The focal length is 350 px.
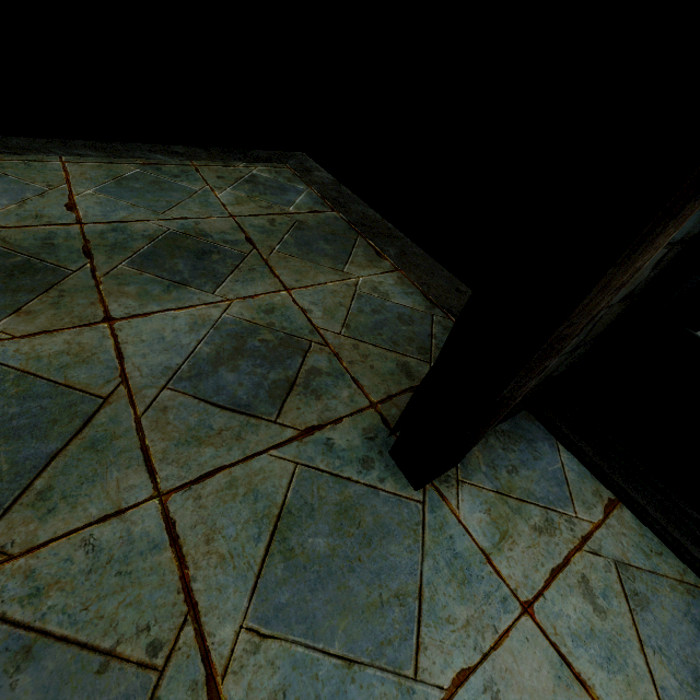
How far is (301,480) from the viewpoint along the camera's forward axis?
174 centimetres

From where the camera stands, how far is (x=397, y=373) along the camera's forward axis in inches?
95.3

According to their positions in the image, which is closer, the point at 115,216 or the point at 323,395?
the point at 323,395

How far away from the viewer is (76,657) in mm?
1150

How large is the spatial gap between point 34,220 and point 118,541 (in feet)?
8.58

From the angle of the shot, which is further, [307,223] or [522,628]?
[307,223]

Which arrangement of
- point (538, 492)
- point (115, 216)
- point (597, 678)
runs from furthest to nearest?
point (115, 216)
point (538, 492)
point (597, 678)

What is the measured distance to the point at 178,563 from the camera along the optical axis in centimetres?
139

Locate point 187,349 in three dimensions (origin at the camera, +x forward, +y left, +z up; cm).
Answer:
(214, 99, 0)

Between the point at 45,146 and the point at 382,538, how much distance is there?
180 inches

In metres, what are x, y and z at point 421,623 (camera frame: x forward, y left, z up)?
(1.44, -0.29, -1.13)

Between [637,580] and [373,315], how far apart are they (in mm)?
2190

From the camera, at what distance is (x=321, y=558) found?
1520mm

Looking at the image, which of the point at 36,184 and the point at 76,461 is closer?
the point at 76,461

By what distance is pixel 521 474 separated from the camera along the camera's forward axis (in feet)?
6.81

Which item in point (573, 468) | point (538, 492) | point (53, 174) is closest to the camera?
point (538, 492)

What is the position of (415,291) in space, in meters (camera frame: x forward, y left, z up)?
(3.22, -0.60, 0.54)

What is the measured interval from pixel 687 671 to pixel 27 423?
318cm

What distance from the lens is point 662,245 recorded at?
40.6 inches

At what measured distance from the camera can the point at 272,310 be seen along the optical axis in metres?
2.58

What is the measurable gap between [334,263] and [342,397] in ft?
5.05

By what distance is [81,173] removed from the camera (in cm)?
330

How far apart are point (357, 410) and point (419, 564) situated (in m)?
0.85
